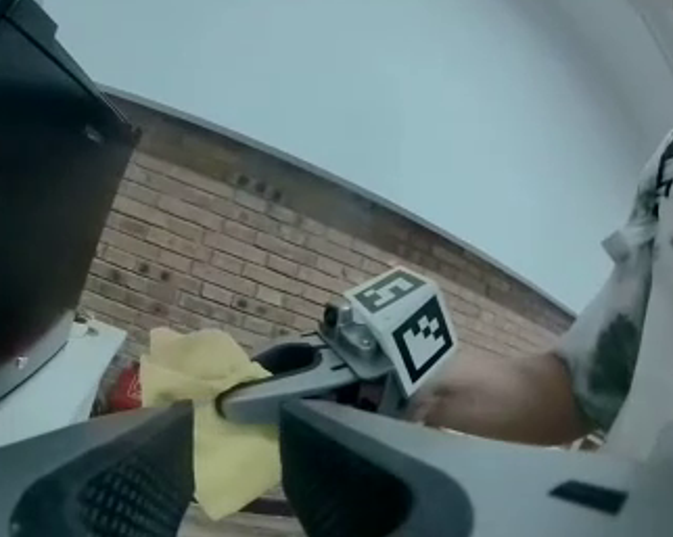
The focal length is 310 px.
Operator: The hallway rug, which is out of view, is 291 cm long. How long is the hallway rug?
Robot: The hallway rug is 291 cm long.
Operator: distance from camera to the cloth at <193, 385>? Roughly is fine.
Robot: 195 millimetres
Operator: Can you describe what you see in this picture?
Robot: A second gripper with a patterned marker block holds a yellow cloth in front of your jaws, with a person's arm at the right, a dark object at the left, and a brick wall and pale ceiling behind.
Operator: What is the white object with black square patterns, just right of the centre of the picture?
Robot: A block with printed markers
Operator: Looking at this photo, what's the depth of the surface at <99, 109>? Roughly is fine.
Robot: 289 millimetres
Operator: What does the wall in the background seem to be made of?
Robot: Brick
